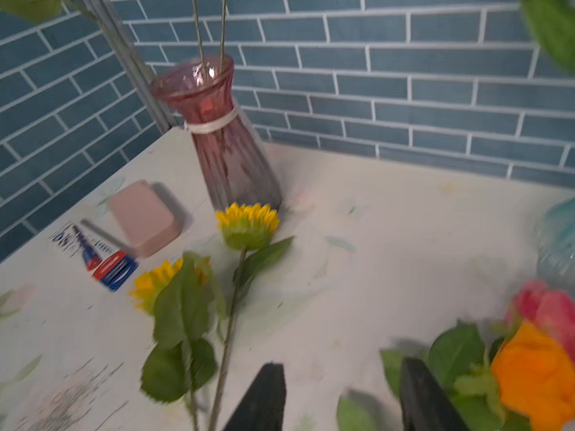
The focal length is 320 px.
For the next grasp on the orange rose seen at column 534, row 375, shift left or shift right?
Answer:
Right, that's it.
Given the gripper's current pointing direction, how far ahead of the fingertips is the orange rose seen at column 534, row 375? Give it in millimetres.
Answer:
94 millimetres forward.
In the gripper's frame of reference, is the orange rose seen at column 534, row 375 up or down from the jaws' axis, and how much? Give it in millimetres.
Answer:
You'd move 132 millimetres down.
